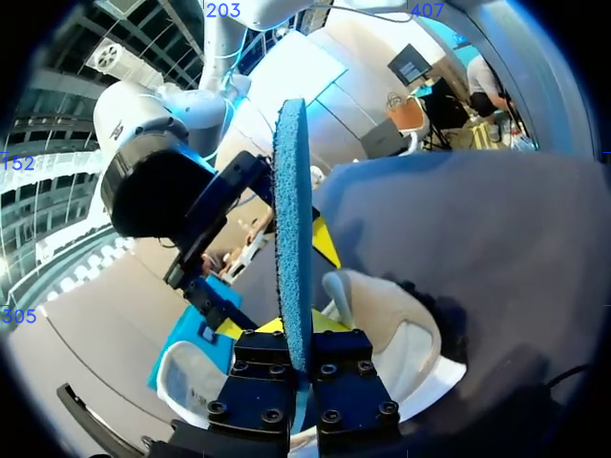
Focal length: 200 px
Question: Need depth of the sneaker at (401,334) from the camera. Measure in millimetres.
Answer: 80 millimeters.

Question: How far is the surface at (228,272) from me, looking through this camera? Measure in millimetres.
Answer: 1826 millimeters.

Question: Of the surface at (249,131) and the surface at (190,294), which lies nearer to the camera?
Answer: The surface at (190,294).

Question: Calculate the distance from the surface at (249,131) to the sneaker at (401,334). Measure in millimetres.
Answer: 2257 millimeters.

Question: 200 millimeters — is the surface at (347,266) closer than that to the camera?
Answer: No.

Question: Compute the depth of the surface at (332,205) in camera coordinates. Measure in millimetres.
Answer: 586 millimeters.

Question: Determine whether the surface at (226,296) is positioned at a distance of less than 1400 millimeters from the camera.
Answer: Yes.

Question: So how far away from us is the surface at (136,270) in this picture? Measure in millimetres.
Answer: 1718 millimeters.

